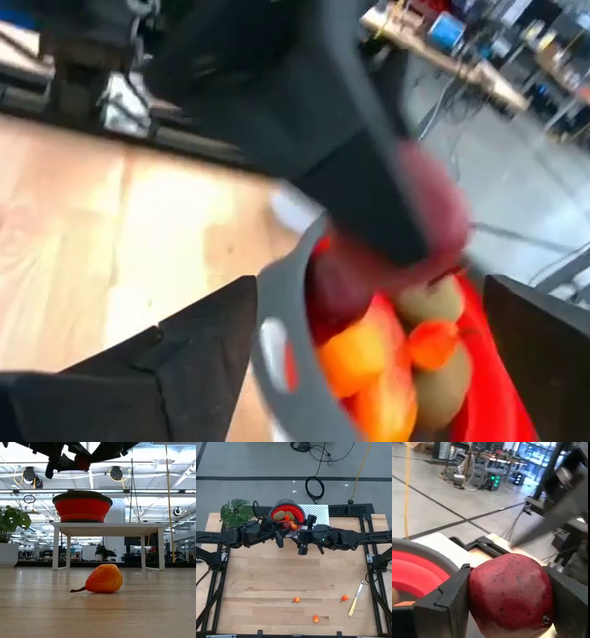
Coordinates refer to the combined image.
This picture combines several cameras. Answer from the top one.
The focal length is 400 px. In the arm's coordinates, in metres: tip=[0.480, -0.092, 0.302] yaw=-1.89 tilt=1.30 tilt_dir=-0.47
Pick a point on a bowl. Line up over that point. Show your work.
Bowl: pixel (273, 306)
Where the gripper would land: (369, 291)
Gap right in the picture ≈ -0.002 m
Gap up in the picture ≈ 0.050 m, ignoring height (the point only appears below the landing spot because of the viewpoint)
Picture right, in the arm's axes = (cos(yaw), sin(yaw)) = (cos(-1.89), sin(-1.89)) = (-0.314, -0.949)
Picture up, in the arm's axes = (-sin(yaw), cos(yaw)) = (0.949, -0.314)
Move = gap right · picture right + gap up · picture up = -0.002 · (-0.314, -0.949) + 0.050 · (0.949, -0.314) = (0.048, -0.014) m
Goal = tip + move = (0.480, -0.092) + (0.048, -0.014) = (0.528, -0.106) m
Length of the move = √(0.048² + (-0.014)²) = 0.050 m
Lined up before the move (within 0.02 m)? 0.050 ≥ 0.02, so no
